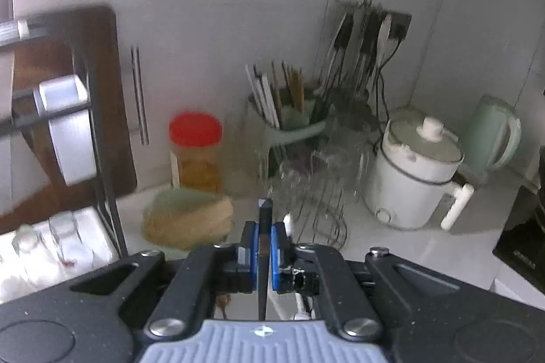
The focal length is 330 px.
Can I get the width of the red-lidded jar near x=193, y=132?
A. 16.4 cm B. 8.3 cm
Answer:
B.
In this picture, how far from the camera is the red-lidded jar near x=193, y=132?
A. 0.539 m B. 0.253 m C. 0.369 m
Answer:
A.
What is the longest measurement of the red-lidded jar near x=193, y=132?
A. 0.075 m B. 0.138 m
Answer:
B.
